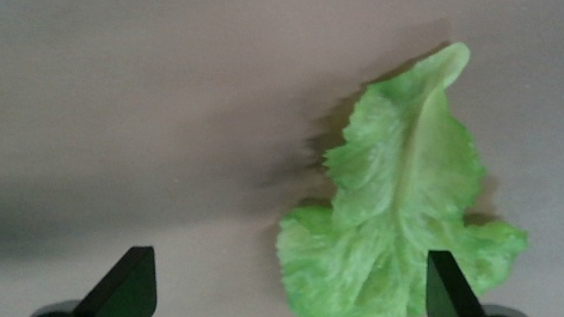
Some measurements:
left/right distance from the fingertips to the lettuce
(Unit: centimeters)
right by 4 cm

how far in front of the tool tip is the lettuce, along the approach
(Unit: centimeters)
approximately 3 cm

